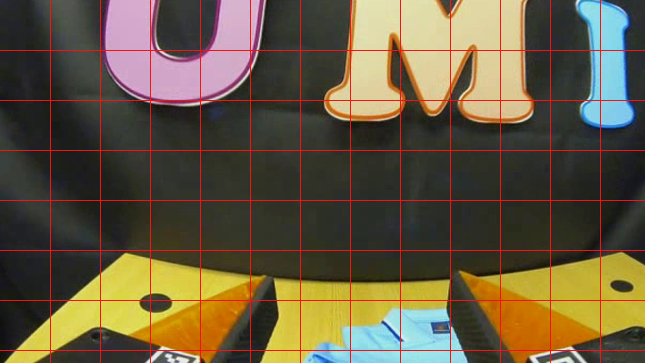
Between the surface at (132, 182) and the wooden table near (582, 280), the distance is 0.821 m.
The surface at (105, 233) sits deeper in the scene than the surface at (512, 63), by 0.092 m.
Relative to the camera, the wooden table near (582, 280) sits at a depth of 0.492 m.
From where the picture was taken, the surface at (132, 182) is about 0.497 m away.
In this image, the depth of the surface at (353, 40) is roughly 0.430 m.
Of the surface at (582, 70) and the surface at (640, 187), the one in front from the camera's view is the surface at (582, 70).
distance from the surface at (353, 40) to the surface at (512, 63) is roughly 0.257 m
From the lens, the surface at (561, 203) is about 0.528 m away.
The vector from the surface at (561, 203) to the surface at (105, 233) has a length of 0.843 m.
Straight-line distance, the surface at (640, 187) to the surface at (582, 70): 0.381 m.
